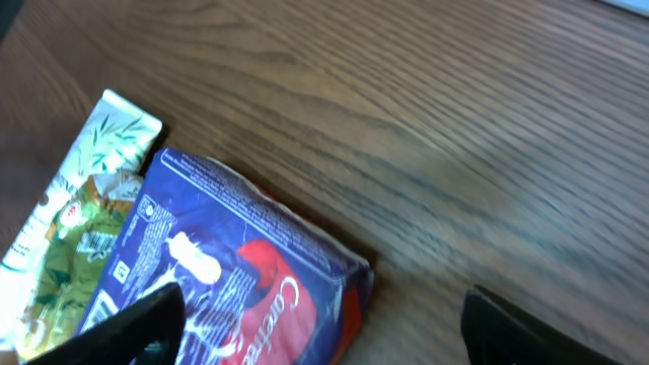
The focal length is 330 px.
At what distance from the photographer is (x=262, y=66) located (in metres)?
0.209

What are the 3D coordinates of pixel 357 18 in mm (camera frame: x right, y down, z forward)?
(20, -92, 187)

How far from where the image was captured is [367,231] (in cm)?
16.9

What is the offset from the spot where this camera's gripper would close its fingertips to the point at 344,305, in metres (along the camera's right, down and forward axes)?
(0.008, 0.010, 0.024)

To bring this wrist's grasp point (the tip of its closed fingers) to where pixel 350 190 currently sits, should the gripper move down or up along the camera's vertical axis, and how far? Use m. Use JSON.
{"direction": "up", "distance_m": 0.030}

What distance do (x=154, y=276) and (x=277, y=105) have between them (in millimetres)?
114

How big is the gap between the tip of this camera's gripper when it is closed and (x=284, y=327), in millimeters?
35

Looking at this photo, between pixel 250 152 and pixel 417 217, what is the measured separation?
0.106m

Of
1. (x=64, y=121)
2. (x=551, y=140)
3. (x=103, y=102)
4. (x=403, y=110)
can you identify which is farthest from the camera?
(x=64, y=121)

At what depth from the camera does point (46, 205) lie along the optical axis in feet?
0.719

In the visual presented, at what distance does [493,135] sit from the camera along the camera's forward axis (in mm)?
152

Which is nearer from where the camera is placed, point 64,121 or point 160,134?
point 160,134

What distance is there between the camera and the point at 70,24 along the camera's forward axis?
300mm

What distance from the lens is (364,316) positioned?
16.5cm

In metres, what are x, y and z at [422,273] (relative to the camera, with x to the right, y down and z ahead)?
(0.048, 0.044, 0.157)

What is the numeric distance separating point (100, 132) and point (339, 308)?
0.215m

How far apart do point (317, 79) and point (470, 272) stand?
13.0 cm

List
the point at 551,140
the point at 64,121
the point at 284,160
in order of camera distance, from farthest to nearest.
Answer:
the point at 64,121 > the point at 284,160 > the point at 551,140

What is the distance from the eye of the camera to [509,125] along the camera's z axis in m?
0.150

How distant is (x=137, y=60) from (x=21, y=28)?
18.8 cm

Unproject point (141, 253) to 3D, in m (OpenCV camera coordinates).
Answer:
(-0.084, 0.034, 0.152)

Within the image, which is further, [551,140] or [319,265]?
[551,140]

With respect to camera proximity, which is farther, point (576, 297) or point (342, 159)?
point (342, 159)

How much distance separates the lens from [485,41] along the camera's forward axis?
15.8 centimetres

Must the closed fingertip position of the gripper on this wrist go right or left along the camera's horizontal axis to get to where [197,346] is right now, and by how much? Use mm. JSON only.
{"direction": "left", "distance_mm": 50}

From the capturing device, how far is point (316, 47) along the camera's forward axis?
195 millimetres

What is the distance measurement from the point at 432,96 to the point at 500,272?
0.088 m
